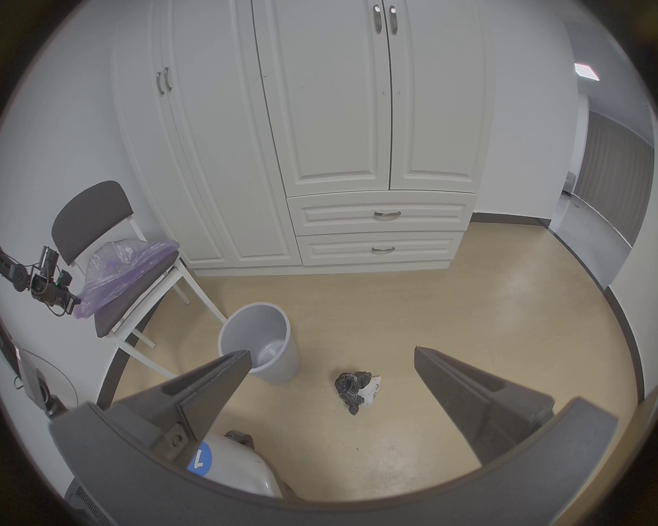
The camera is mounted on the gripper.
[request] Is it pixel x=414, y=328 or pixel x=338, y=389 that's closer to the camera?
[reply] Pixel x=338, y=389.
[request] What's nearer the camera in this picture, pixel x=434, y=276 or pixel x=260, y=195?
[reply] Pixel x=260, y=195.
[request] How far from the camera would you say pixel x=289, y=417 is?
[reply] 46.8 cm.
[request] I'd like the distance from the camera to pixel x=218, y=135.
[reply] 49.4 cm.
